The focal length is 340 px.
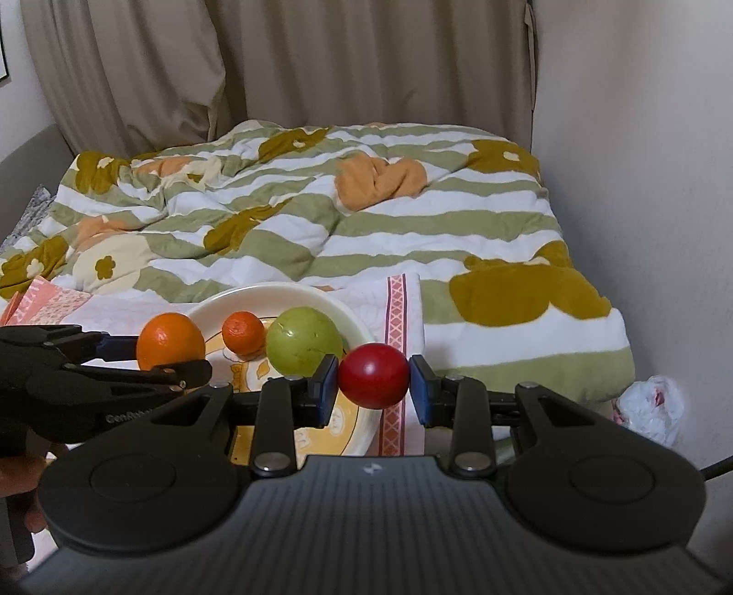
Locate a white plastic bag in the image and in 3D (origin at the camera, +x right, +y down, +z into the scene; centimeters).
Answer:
(651,403), at (48.8, 21.2, 41.6)

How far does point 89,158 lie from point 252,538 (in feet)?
4.63

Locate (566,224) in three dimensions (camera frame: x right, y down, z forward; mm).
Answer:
(575, -169, 883)

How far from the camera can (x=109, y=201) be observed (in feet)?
2.76

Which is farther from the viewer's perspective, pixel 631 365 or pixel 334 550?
pixel 631 365

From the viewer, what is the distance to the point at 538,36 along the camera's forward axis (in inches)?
30.97

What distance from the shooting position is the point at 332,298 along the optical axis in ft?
0.89

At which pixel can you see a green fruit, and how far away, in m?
(305, 346), 0.224 m

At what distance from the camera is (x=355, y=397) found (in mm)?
131

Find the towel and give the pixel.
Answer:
[394, 298]

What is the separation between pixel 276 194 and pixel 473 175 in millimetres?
487

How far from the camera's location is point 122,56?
0.87 m

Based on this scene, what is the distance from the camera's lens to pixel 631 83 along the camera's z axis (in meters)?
0.45

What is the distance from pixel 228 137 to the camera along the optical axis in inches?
44.09

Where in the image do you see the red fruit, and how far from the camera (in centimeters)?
(374, 375), 12.8 centimeters

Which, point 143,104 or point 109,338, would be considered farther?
point 143,104

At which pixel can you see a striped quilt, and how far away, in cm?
(321, 220), 69.5 cm

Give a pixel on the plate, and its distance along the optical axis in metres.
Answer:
(275, 293), 0.288 metres

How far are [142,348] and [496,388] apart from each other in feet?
1.16

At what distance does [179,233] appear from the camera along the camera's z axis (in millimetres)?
735

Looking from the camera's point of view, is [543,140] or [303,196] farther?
[543,140]

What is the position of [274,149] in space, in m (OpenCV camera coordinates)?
(-0.308, -0.423, 1.013)

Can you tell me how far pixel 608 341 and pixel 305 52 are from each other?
4.182 feet
